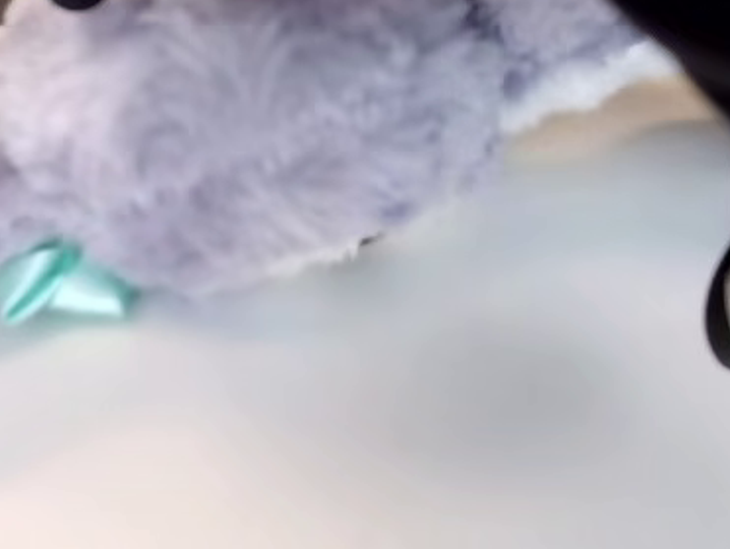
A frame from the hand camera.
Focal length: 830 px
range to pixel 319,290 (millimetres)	181
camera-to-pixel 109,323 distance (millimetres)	176
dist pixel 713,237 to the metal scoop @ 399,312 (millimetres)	Not visible.
